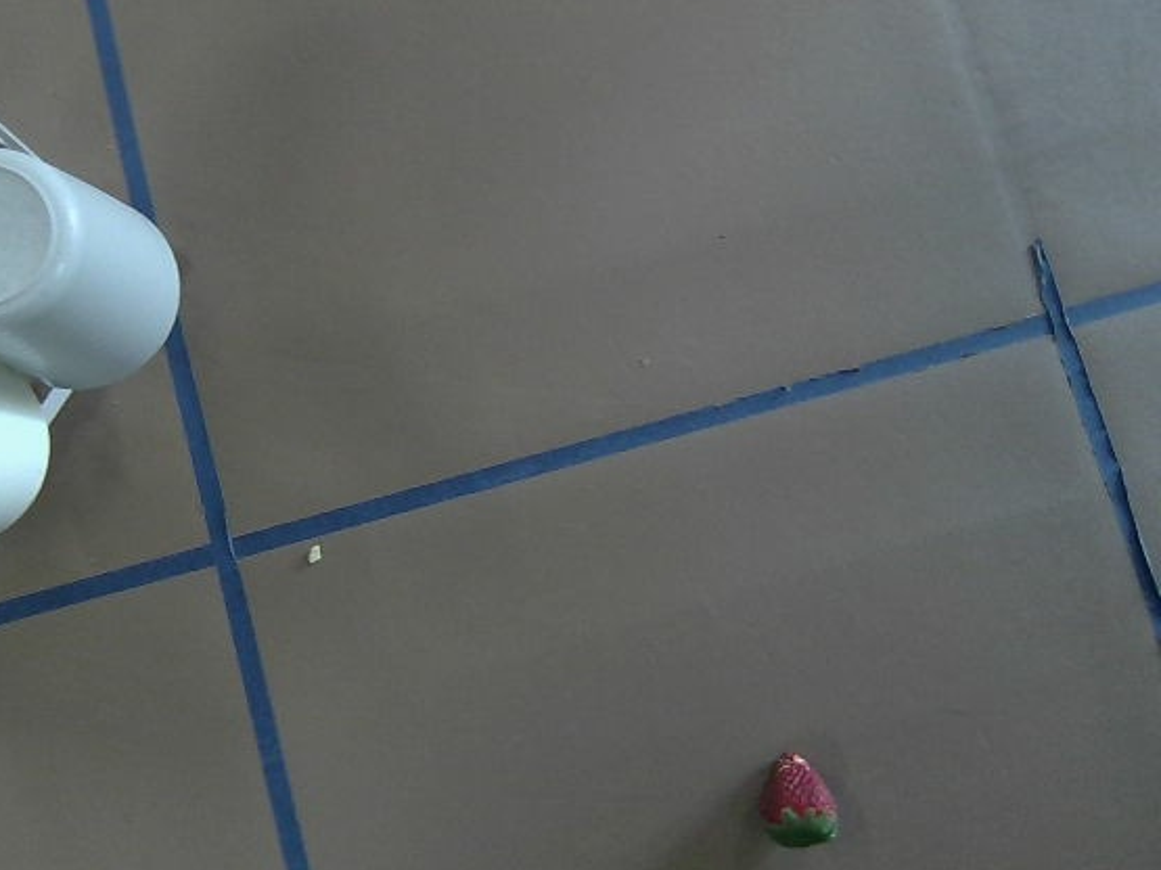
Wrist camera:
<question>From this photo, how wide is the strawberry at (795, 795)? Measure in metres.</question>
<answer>About 0.029 m</answer>
